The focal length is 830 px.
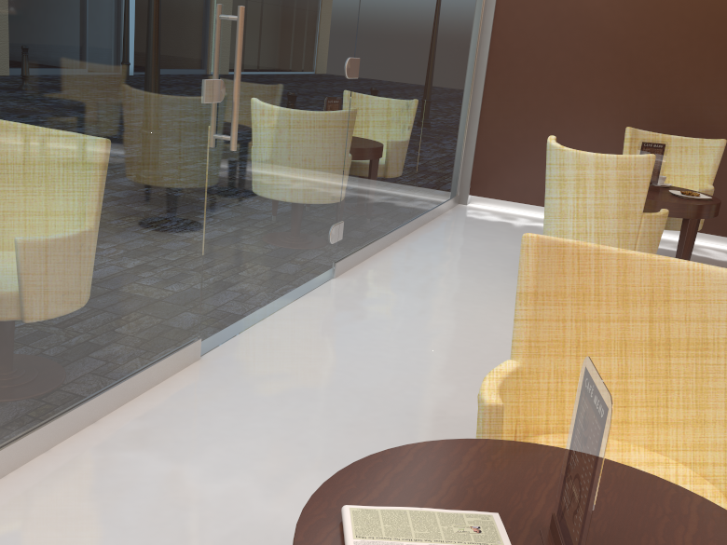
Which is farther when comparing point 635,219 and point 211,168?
point 635,219

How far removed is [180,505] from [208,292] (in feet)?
4.31

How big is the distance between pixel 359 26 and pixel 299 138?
37.0 inches

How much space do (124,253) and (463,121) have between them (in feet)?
17.3

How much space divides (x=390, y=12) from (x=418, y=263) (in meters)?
1.69

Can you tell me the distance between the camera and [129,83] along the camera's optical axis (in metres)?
2.90

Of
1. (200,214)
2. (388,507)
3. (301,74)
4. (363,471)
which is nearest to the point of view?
(388,507)

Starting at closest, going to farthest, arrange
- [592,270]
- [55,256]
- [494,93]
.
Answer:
[592,270] < [55,256] < [494,93]

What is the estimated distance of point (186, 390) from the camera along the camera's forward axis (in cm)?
342

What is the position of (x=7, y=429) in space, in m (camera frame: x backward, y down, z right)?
(-2.63, 0.51, -1.15)

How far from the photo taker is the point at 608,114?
7.61 metres

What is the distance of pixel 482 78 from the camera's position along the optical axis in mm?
7906

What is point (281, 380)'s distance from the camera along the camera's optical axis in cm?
362

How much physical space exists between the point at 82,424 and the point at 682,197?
4111 mm

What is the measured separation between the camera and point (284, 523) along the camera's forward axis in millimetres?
2565

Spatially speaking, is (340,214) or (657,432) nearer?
(657,432)

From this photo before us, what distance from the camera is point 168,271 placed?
338 centimetres

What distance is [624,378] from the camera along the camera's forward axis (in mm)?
2305

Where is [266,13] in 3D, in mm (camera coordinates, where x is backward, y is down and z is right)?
(-3759, -1176, -443)

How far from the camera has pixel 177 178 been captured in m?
3.31

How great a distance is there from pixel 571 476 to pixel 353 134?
3.97 m

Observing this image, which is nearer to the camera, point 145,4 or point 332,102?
point 145,4

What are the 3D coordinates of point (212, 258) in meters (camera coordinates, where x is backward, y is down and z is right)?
(-3.71, -0.06, -0.68)
